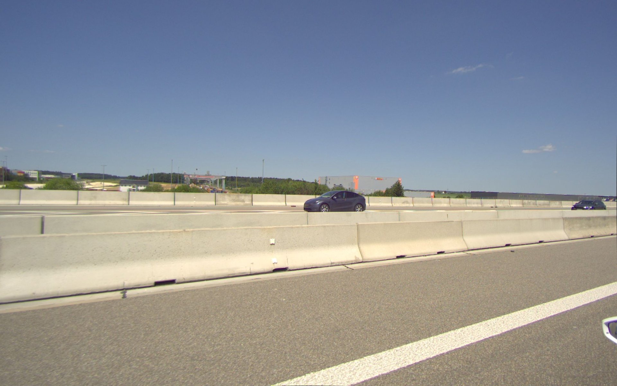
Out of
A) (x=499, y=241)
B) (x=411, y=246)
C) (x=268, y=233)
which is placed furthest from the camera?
(x=499, y=241)

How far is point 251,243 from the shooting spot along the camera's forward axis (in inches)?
232

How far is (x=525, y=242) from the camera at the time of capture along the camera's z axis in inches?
407

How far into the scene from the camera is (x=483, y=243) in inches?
366

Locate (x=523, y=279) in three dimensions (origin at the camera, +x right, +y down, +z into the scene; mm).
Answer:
(3870, 1462, 5758)

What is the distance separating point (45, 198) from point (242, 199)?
598 inches

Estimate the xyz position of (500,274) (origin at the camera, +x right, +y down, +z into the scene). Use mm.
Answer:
(3653, 1457, 6092)

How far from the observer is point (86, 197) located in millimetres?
25332

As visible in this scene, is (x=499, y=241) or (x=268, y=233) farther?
(x=499, y=241)

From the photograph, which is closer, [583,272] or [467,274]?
[467,274]

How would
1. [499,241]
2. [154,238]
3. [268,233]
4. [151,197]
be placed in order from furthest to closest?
1. [151,197]
2. [499,241]
3. [268,233]
4. [154,238]

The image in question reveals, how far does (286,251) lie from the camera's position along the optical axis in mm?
6247

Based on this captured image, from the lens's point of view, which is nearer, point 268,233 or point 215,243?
point 215,243

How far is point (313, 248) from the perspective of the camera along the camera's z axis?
6.56 metres

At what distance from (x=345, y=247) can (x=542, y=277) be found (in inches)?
147

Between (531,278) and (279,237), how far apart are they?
4739mm

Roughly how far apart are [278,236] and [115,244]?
106 inches

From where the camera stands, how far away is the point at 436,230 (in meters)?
8.54

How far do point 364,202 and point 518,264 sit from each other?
1596cm

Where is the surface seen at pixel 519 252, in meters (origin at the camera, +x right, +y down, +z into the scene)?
(5.56, 1.45, 8.45)

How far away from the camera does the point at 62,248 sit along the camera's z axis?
451cm

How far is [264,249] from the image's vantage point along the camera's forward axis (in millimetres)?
6054

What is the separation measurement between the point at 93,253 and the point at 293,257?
10.8 feet
